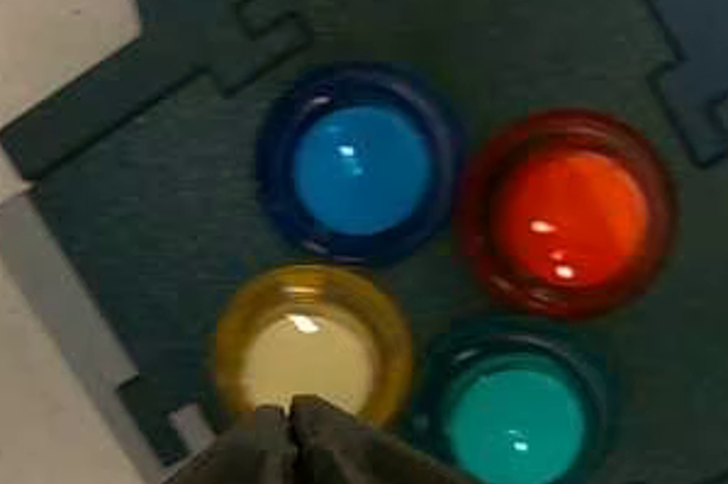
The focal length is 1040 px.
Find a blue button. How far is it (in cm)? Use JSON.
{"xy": [361, 152], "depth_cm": 15.9}
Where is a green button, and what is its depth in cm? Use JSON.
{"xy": [519, 424], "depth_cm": 16.2}
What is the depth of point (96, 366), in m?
0.179
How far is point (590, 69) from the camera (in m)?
0.159
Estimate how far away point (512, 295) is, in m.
0.163
